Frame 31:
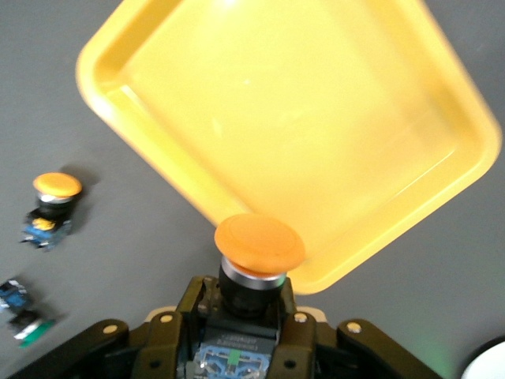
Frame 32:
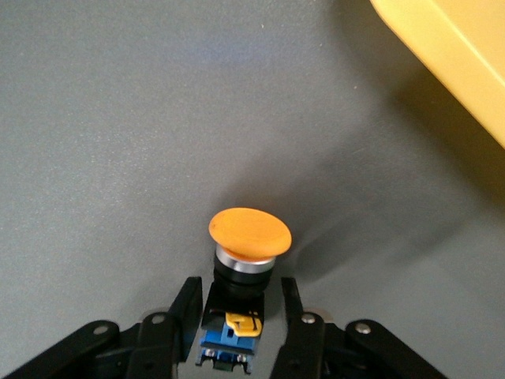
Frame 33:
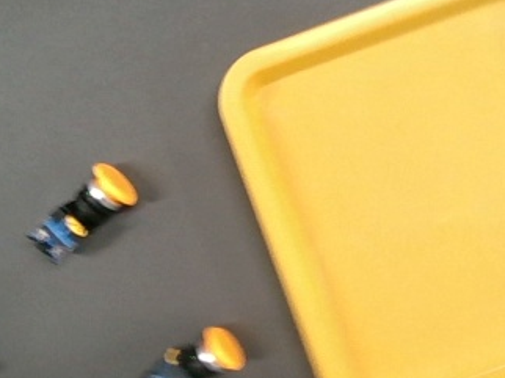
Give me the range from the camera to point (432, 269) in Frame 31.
approximately 37.3 centimetres

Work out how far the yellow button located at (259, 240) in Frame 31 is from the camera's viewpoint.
approximately 12.9 centimetres

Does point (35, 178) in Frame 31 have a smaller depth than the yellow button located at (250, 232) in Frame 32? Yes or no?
no

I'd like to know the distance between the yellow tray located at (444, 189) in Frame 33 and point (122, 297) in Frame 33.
approximately 27.3 centimetres

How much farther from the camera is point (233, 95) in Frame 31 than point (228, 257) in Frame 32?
16.1 centimetres

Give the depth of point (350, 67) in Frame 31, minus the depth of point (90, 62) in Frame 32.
15.2 centimetres

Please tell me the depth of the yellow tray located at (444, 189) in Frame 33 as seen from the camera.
approximately 47.3 centimetres

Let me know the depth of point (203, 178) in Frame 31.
approximately 31.3 centimetres

